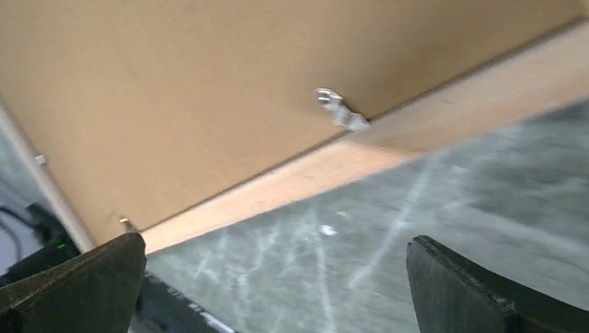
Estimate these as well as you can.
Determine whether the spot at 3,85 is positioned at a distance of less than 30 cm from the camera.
nope
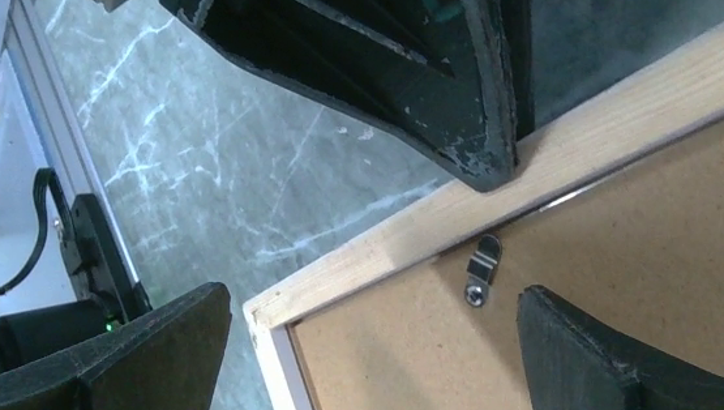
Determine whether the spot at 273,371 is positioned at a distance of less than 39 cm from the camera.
yep
